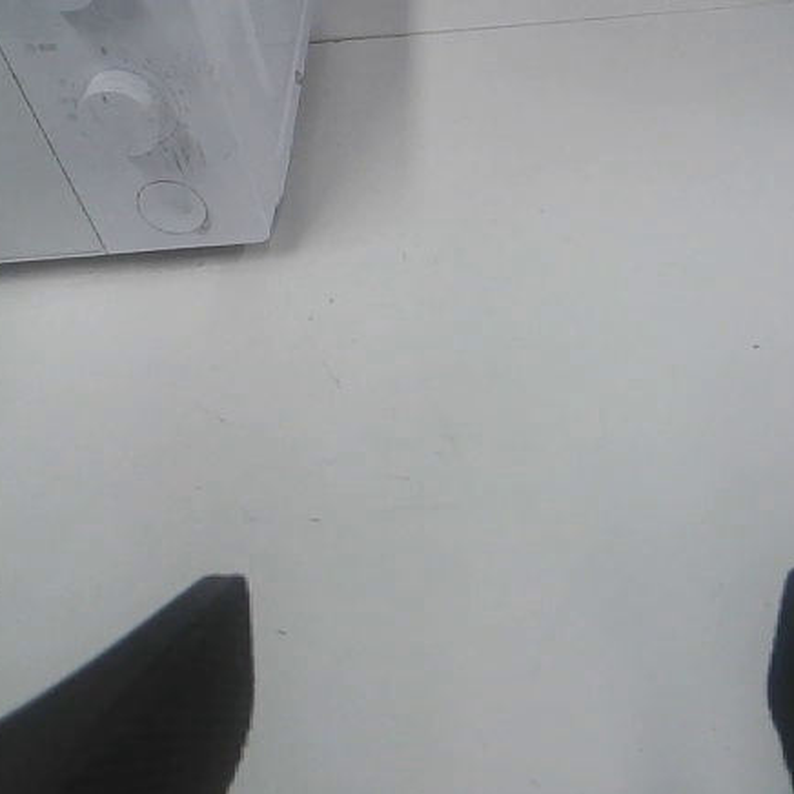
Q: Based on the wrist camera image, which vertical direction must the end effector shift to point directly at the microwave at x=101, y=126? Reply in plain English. To point straight at the microwave, the robot's hand shifts in its camera picture up.
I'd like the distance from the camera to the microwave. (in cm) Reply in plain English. The camera is separated from the microwave by 43.7 centimeters.
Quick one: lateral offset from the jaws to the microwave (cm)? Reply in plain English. I need to move sideways to line up with the microwave, and the move is 18.8 centimeters left.
